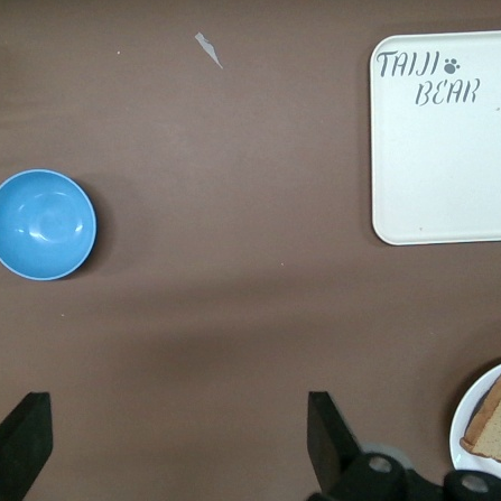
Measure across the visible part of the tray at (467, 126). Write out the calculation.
Real size ≈ 26.5 cm
Edge pixels: (466, 33), (469, 241)
Size in pixels = sqrt((469 - 466)^2 + (241 - 33)^2) = 208 px
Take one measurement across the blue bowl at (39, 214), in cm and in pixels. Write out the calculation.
Real size ≈ 13.5 cm
Edge pixels: (40, 169), (40, 279)
Size in pixels = 279 - 169 = 110 px
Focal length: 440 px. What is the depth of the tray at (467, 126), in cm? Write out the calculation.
Depth = focal length * real size / size in pixels = 440 * 26.5 / 208 = 56.1 cm
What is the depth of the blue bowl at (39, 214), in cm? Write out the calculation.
Depth = focal length * real size / size in pixels = 440 * 13.5 / 110 = 54.0 cm
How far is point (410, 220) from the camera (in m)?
0.564
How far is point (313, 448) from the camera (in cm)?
14.2
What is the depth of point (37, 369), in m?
0.588
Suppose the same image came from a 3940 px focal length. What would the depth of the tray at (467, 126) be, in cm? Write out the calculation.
Depth = focal length * real size / size in pixels = 3940 * 26.5 / 208 = 502.0 cm
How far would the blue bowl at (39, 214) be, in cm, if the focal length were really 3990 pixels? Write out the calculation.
Depth = focal length * real size / size in pixels = 3990 * 13.5 / 110 = 489.7 cm
